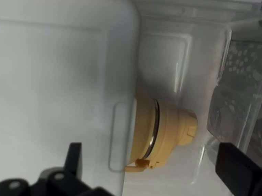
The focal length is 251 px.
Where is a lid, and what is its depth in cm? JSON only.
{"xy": [165, 133], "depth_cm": 25.6}
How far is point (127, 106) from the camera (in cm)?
18.1
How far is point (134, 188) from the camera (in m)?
0.328
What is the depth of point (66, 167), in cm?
12.6
